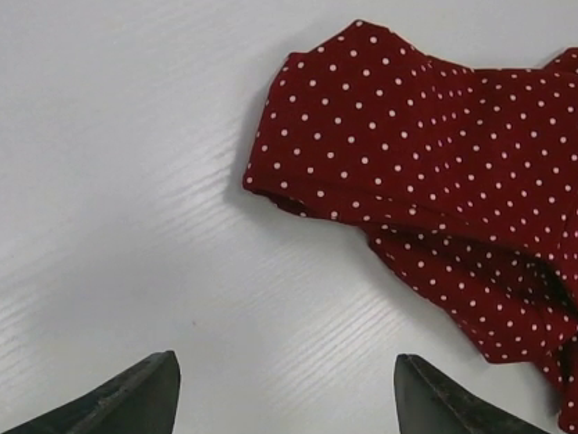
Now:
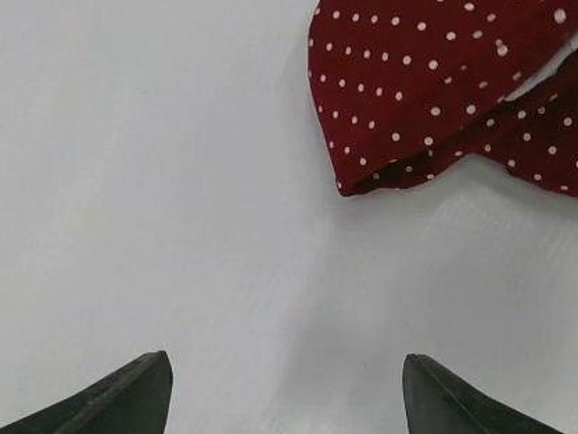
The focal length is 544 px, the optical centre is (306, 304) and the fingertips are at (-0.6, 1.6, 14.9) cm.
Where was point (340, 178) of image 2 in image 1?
[253, 176]
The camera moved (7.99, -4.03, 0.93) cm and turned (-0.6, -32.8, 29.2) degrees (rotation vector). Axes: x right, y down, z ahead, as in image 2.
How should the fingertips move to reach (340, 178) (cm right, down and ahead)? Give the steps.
Match in image 1: (253, 176)
Lens distortion: small
With the camera's turn undone = (253, 176) rotated by (0.6, 32.8, -29.2) degrees = (504, 122)
Disparity in x = 504 - 340 = 164 px
Pixels from centre = 504 - 306 = 198 px
Depth = (focal length * move right - pixels from centre * move ahead) / disparity = (544 * 7.99 - 198 * 0.93) / 164 = (4346.56 - 184.14) / 164 = 4162.42 / 164 = 25.4 cm
Right of the camera = (x - centre x) * depth / focal length = (340 - 306) * 25.4 / 544 = 1.6 cm
Down from the camera = (y - centre y) * depth / focal length = (178 - 304) * 25.4 / 544 = -5.9 cm
Offset = (right, down, depth) - fingertips = (1.6, -5.9, 25.4) - (-0.6, 1.6, 14.9) = (2.2, -7.5, 10.5) cm
Between the fingers? no
